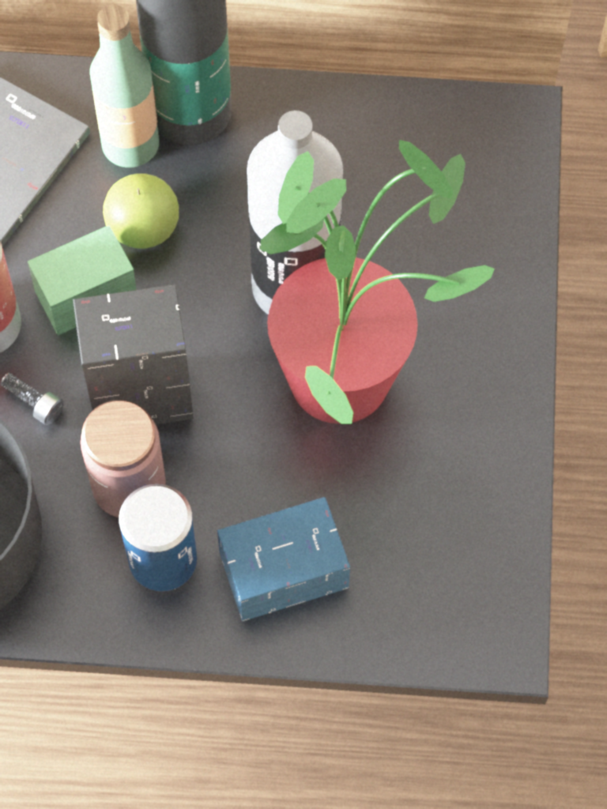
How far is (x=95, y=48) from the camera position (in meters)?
2.418

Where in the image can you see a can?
(159, 537)

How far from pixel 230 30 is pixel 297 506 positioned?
0.674 m

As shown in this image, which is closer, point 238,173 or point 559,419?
point 238,173

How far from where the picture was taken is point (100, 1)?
2.329 m

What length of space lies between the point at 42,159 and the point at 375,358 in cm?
45.6

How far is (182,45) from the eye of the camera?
200.6 cm

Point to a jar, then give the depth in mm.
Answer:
(121, 453), 1891 mm

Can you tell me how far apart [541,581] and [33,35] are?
909 mm

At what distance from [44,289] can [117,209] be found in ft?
0.376

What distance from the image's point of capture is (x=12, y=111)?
7.149 ft

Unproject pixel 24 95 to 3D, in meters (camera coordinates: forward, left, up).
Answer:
(2.187, 0.295, 0.328)

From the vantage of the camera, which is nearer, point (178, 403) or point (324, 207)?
point (324, 207)

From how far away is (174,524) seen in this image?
73.95 inches

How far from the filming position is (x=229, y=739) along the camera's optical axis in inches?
103.18

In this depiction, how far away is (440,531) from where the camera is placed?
2007 millimetres

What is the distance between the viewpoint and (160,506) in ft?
6.185

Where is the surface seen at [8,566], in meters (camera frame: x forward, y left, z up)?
(1.901, 0.272, -0.149)

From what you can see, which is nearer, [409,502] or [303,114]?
[303,114]
